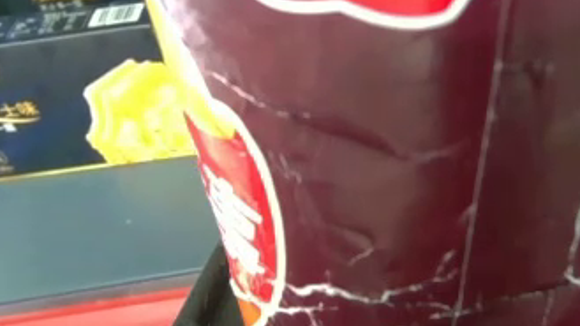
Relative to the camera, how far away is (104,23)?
1.110ft

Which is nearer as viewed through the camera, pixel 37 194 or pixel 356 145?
pixel 356 145

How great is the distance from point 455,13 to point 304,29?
0.033 feet

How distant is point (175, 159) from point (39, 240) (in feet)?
0.318

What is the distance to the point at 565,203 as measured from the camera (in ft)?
0.144

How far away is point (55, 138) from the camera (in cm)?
39.0

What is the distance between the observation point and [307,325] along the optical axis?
0.058m

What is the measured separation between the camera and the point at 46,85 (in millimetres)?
361

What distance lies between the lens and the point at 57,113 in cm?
37.6

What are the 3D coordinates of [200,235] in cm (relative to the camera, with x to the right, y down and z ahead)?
(-5.2, 4.4, 35.4)

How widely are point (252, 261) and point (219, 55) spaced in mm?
22

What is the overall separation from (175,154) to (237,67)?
0.362 m

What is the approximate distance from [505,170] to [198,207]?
338 millimetres

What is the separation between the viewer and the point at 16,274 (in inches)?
14.29

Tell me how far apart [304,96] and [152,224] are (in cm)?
33.9

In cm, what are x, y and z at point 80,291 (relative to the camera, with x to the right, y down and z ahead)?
(-11.9, 7.4, 34.5)

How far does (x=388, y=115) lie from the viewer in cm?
4.1

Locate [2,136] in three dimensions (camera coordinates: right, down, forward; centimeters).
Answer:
(-18.0, -1.6, 39.1)

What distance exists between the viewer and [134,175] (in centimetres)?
40.2

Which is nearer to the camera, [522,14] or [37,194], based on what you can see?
[522,14]

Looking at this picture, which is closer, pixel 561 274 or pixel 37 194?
pixel 561 274
